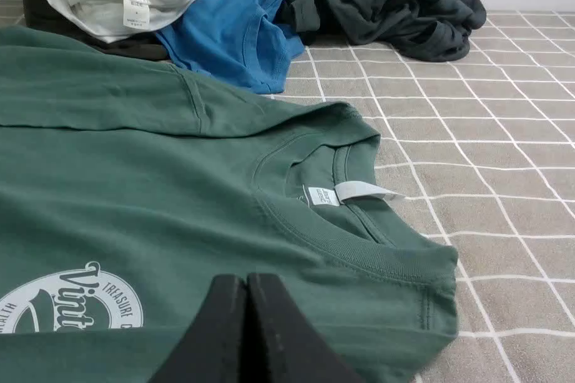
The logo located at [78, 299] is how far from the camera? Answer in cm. roughly 31.7 cm
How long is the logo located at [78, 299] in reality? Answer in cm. roughly 7.4 cm
